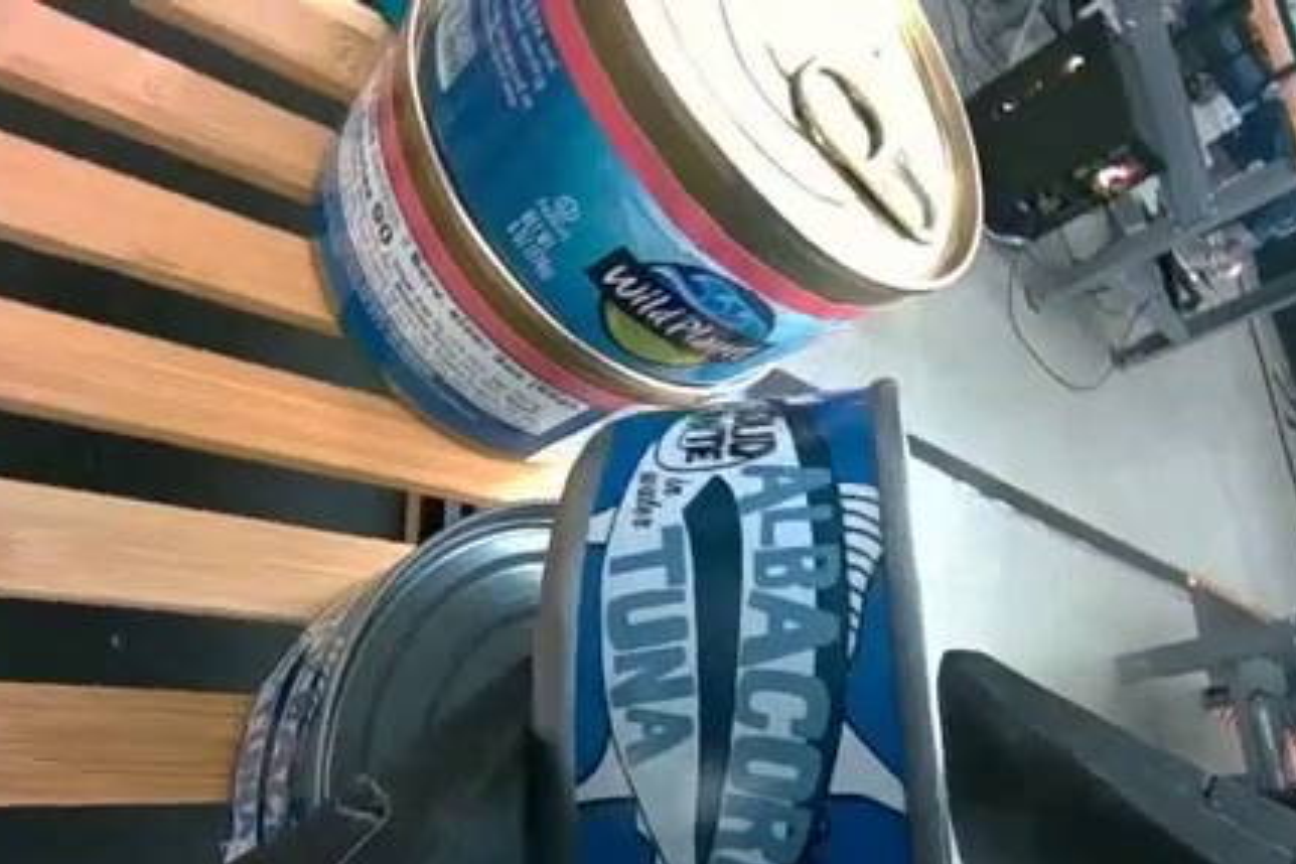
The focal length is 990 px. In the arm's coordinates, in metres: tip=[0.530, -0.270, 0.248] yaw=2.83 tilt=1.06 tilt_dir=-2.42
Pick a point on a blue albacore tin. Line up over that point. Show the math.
Blue albacore tin: pixel (732, 726)
Where the gripper would land: (431, 813)
Error right in the image: about -0.018 m, after correcting for the viewing angle (in raw pixels, the point is right of the landing spot)
Error up in the image: about -0.009 m, after correcting for the viewing angle (in raw pixels, the point is above the landing spot)
Image right, in the arm's axes = (cos(yaw), sin(yaw)) = (cos(2.83), sin(2.83)) = (-0.952, 0.307)
Image up, in the arm's axes = (-sin(yaw), cos(yaw)) = (-0.307, -0.952)
Move = error right * image right + error up * image up = -0.018 * (-0.952, 0.307) + (-0.009) * (-0.307, -0.952) = (0.020, 0.003) m
New position = tip + move = (0.530, -0.270) + (0.020, 0.003) = (0.550, -0.267) m
Length of the move = sqrt(0.020^2 + 0.003^2) = 0.02022 m
Already lined up (within 0.02 m)? 0.02022 >= 0.02, so no
